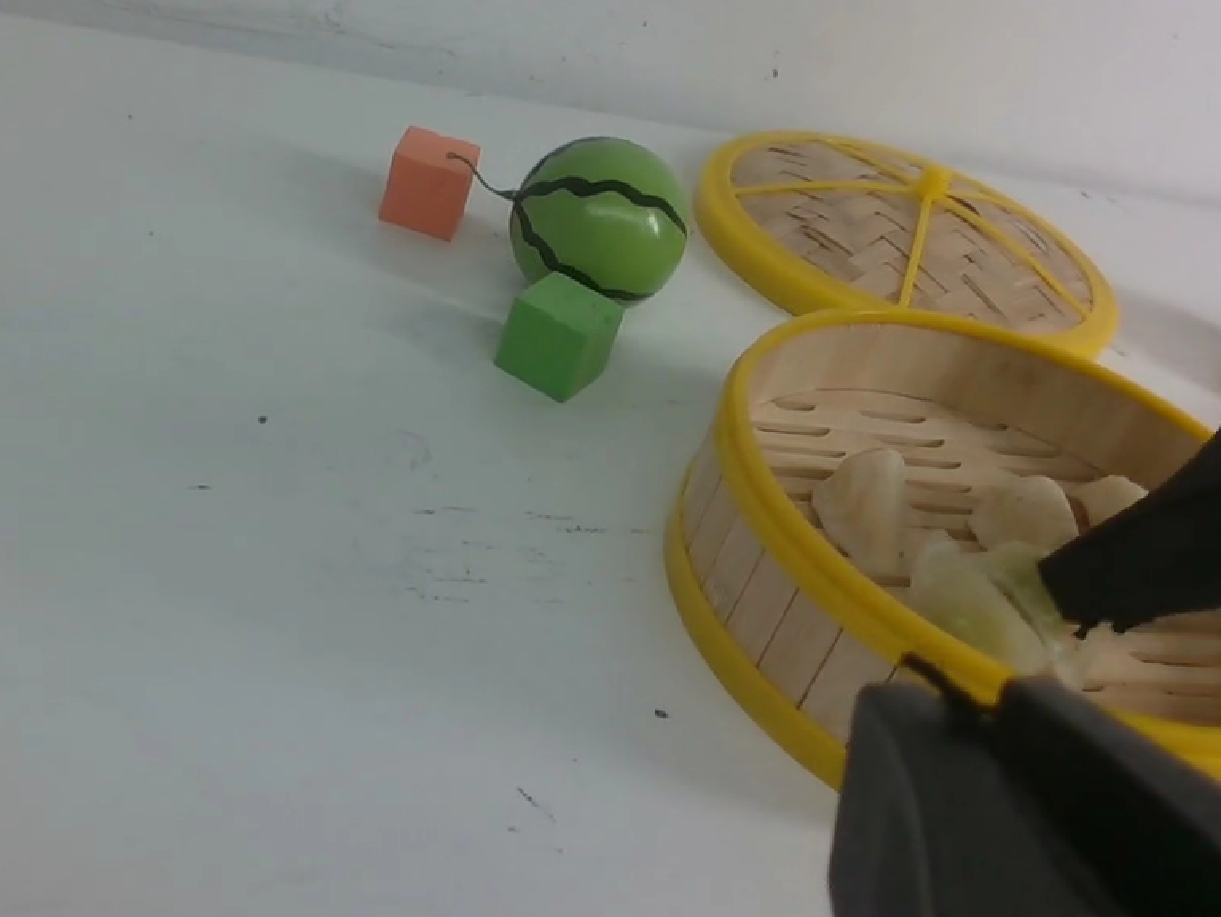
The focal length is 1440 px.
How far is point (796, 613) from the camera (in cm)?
43.9
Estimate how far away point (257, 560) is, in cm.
47.1
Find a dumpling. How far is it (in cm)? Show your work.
Location: (1019, 514)
Edge pixels: (979, 541), (1065, 498)
Size in the image = √((1065 - 979)² + (541 - 498)²) = 96 px
True size ≈ 3.3 cm
Depth = focal length · true size / size in the image = 1440 · 3.3 / 96 = 49.5 cm
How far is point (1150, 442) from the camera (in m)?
0.56
